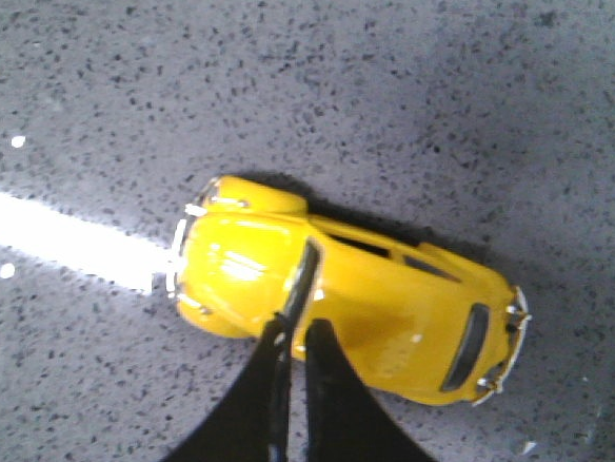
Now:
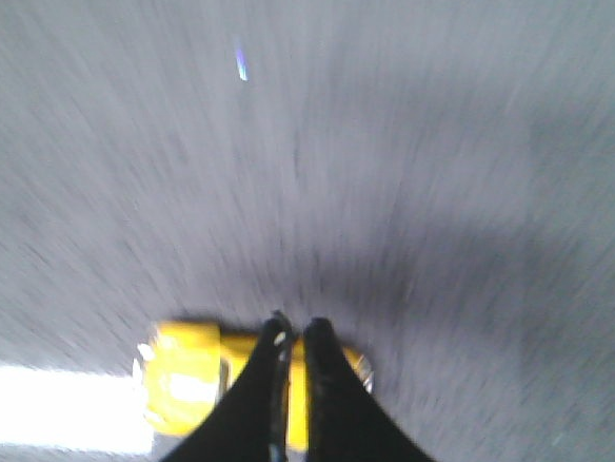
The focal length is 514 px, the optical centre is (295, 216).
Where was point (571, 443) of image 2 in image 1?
out of view
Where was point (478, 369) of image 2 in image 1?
out of view
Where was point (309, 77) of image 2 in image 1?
out of view
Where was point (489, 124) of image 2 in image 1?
out of view
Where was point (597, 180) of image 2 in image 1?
out of view
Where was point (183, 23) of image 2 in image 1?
out of view
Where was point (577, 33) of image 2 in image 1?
out of view
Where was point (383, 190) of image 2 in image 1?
out of view
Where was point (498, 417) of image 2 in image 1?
out of view
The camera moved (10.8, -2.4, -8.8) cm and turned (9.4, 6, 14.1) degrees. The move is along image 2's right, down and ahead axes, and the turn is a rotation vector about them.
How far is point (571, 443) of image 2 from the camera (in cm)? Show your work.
Match in image 1: out of view, so can't triangulate
Depth: about 27.7 cm
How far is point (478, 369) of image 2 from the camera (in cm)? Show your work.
Match in image 1: out of view, so can't triangulate
Depth: about 27.7 cm
